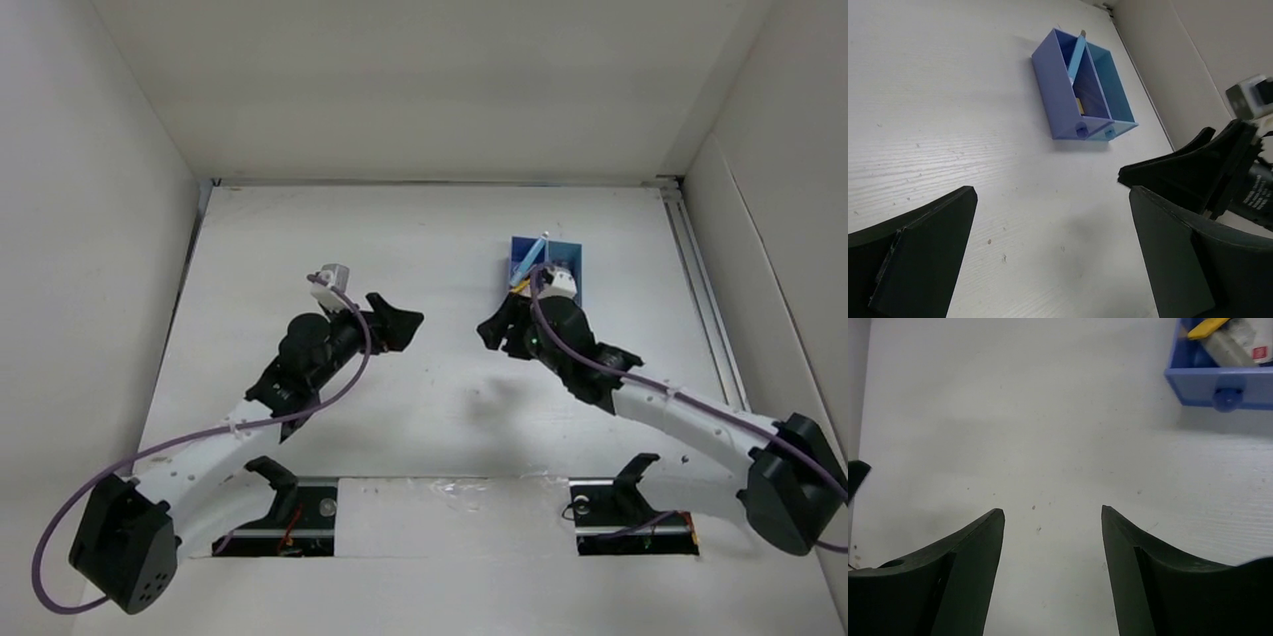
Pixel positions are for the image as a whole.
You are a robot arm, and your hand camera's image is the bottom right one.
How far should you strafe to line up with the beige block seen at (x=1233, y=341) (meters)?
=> right by 0.129 m
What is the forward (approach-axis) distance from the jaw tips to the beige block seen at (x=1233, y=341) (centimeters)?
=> 11.4 cm
